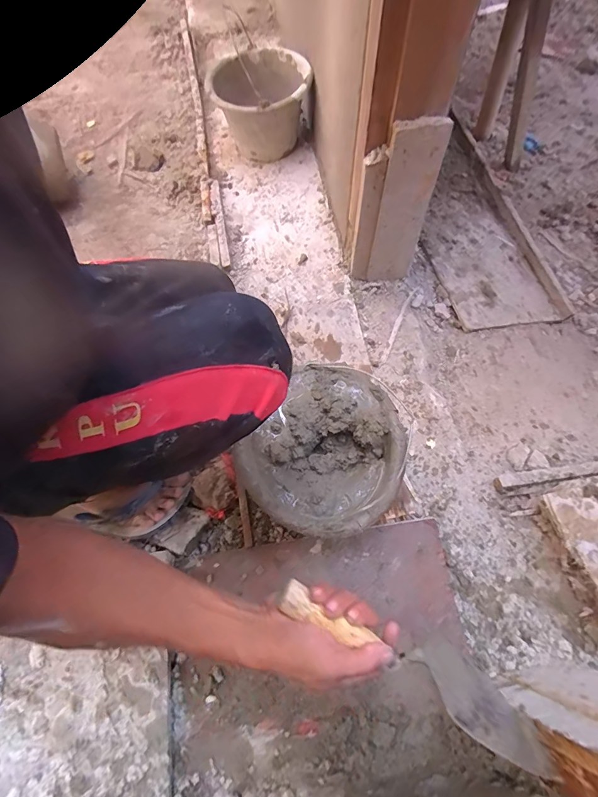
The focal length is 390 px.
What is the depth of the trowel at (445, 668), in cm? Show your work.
Edge pixels: (284, 587), (554, 768)
Physical size ≈ 31.5 cm
Size in pixels = √((554 - 284)² + (768 - 587)²) = 325 px
Depth = focal length · physical size / size in pixels = 390 · 31.5 / 325 = 37.8 cm
